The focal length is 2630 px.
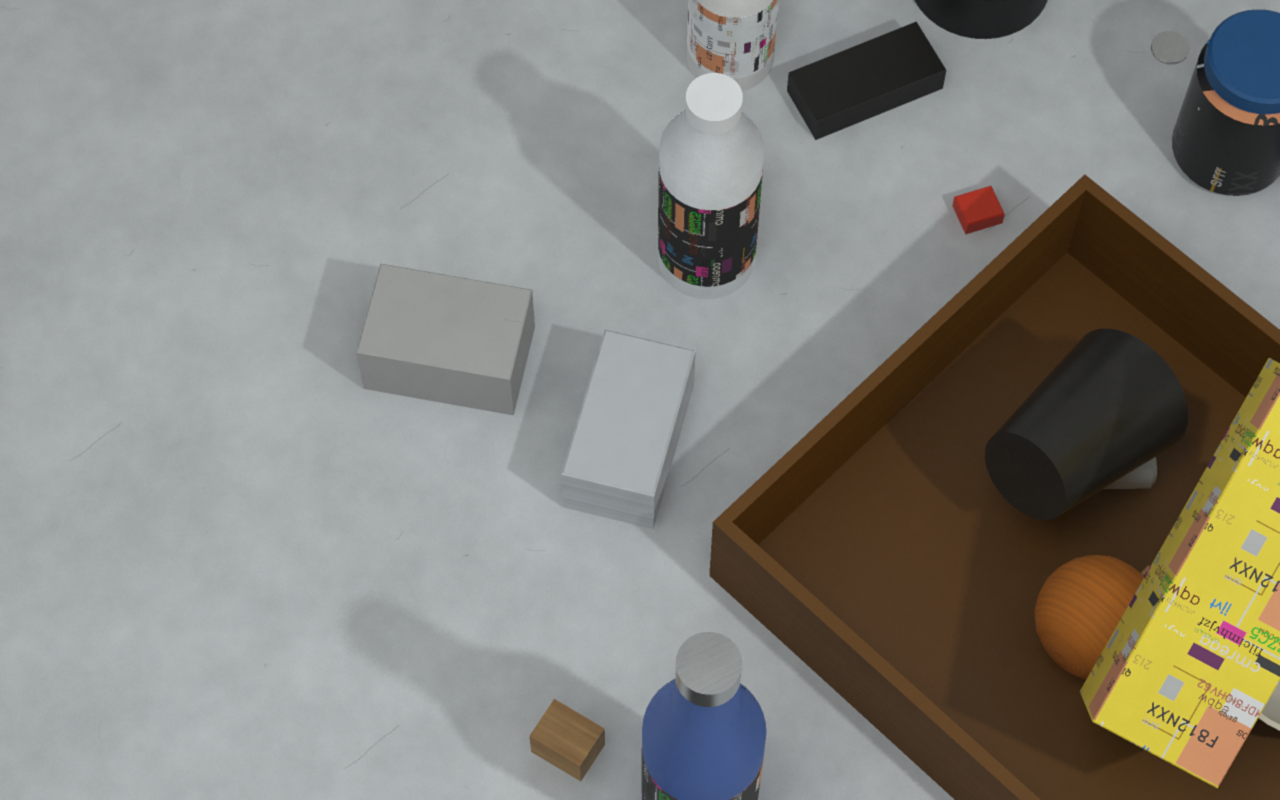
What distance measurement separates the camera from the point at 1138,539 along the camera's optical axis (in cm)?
145.7

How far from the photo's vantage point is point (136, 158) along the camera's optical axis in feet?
5.144

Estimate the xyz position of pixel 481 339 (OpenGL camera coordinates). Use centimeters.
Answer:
(-8.8, 3.4, -146.2)

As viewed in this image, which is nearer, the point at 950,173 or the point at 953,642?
the point at 953,642

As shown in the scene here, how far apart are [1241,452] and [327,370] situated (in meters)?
0.525

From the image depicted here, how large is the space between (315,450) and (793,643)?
0.292 meters

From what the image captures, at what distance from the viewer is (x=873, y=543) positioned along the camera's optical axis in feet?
4.776

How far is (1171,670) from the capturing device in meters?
1.286

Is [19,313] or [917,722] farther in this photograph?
[19,313]

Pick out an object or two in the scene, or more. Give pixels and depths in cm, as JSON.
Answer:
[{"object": "block", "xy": [978, 210], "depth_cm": 153.8}, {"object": "coin", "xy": [1169, 47], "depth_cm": 160.1}]

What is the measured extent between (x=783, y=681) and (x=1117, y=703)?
0.675 ft

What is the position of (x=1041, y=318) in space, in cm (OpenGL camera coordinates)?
(23.2, 4.7, -151.8)

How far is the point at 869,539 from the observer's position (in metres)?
1.457

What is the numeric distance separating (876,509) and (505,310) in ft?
0.771

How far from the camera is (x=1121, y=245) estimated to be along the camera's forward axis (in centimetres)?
148.5

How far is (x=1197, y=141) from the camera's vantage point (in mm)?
1523

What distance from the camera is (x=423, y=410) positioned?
1.495 metres

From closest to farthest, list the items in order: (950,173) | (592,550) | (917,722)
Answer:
(917,722), (592,550), (950,173)
